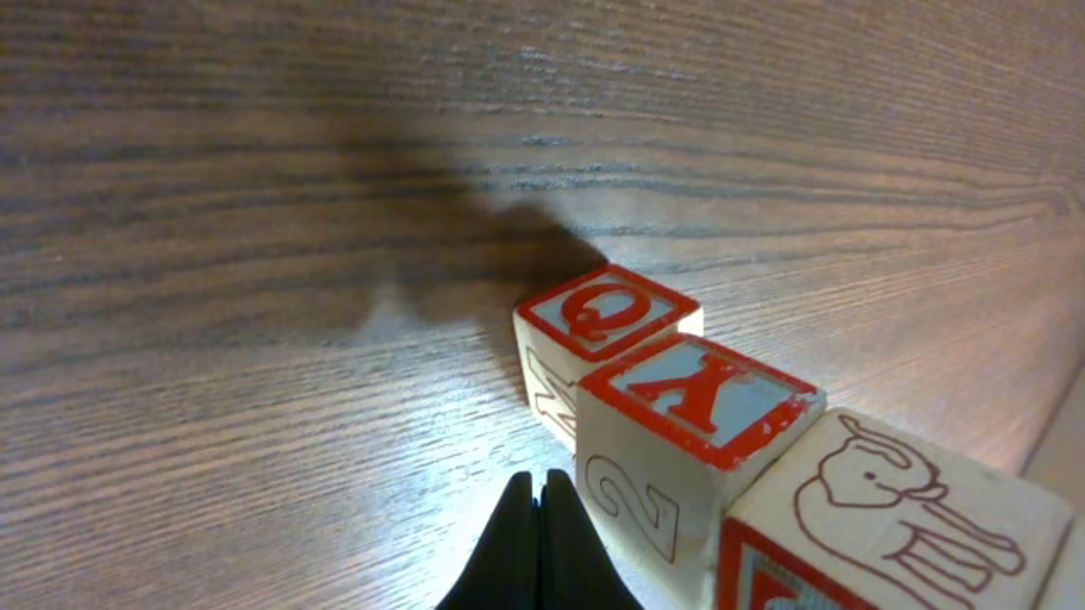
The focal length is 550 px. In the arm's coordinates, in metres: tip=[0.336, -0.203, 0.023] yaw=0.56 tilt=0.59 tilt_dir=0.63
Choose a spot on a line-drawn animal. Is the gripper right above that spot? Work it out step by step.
Line-drawn animal: pixel (933, 551)
Spot straight below the gripper: (450, 402)
Offset right in the picture: about 0.028 m
Offset up in the picture: about 0.014 m (as if seen from straight overhead; perspective puts the point's pixel below the landing spot)
Picture right, in the arm's axes = (cos(yaw), sin(yaw)) = (cos(0.56), sin(0.56)) = (0.847, 0.531)
Picture up, in the arm's axes = (-sin(yaw), cos(yaw)) = (-0.531, 0.847)
Move = offset right * picture right + offset up * picture up = 0.028 * (0.847, 0.531) + 0.014 * (-0.531, 0.847) = (0.016, 0.027) m
Target = tip + move = (0.336, -0.203) + (0.016, 0.027) = (0.352, -0.176) m
Distance to move = sqrt(0.016^2 + 0.027^2) = 0.031 m
Lined up (within 0.02 m)? 0.031 >= 0.02, so no
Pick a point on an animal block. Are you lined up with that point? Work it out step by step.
Animal block: pixel (879, 524)
Spot straight below the gripper: (450, 402)
Offset right in the picture: about 0.027 m
Offset up in the picture: about 0.015 m (as if seen from straight overhead; perspective puts the point's pixel below the landing spot)
Picture right, in the arm's axes = (cos(yaw), sin(yaw)) = (cos(0.56), sin(0.56)) = (0.847, 0.531)
Picture up, in the arm's axes = (-sin(yaw), cos(yaw)) = (-0.531, 0.847)
Move = offset right * picture right + offset up * picture up = 0.027 * (0.847, 0.531) + 0.015 * (-0.531, 0.847) = (0.015, 0.027) m
Target = tip + move = (0.336, -0.203) + (0.015, 0.027) = (0.351, -0.176) m
Distance to move = sqrt(0.015^2 + 0.027^2) = 0.031 m
Lined up (within 0.02 m)? 0.031 >= 0.02, so no
